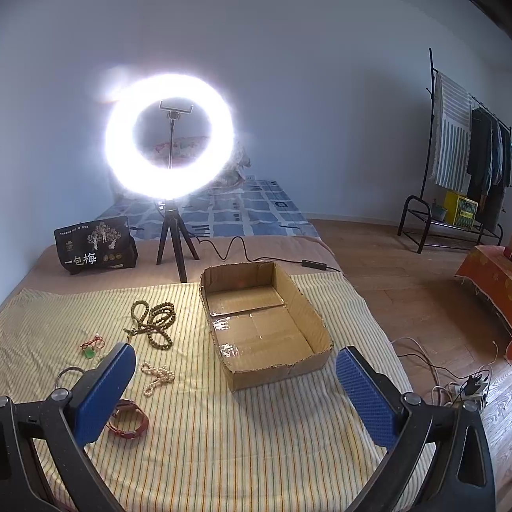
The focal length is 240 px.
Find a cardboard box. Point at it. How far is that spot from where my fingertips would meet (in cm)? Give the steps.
Where the fingertips would meet: at (234, 340), depth ≈ 12.9 cm
Cardboard box: at (269, 334), depth ≈ 42.8 cm
Forward = object depth - fingertip depth = 42.8 - 12.9 = 29.9 cm
Right of the fingertips ≈ 6.6 cm
Down from the fingertips ≈ 7.4 cm
Distance = sqrt(forward^2 + right^2 + down^2) = sqrt(29.9^2 + 6.6^2 + 7.4^2) = 31.5 cm
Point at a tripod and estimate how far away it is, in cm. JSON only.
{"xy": [173, 221], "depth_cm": 55.2}
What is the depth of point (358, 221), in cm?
190.3
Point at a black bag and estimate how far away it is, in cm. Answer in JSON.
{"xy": [97, 244], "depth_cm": 58.0}
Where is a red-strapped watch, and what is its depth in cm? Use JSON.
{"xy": [125, 406], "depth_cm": 28.5}
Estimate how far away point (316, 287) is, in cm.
55.1
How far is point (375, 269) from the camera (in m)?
1.250
